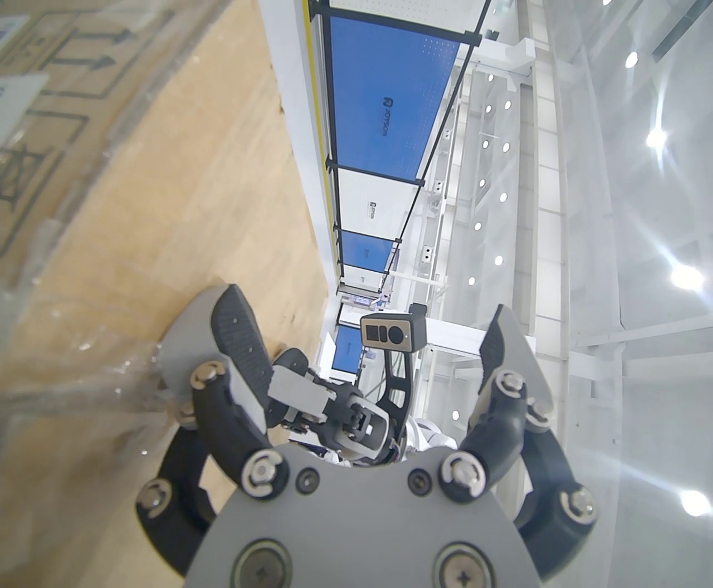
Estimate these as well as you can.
**Question:** what is distance of the spot at pixel (613,534) to the camera
**Answer:** About 3.02 m from the camera.

**Question:** What distance separates the spot at pixel (611,311) from the camera?
**Answer:** Roughly 3.65 m.

**Question:** If you stretched a string from the spot at pixel (514,267) straight to the spot at pixel (613,534), how long would it be?
**Answer:** Roughly 4.25 m.

**Question:** how far away is the spot at pixel (489,137) from the camera in this shot
**Answer:** 6.10 m, roughly.

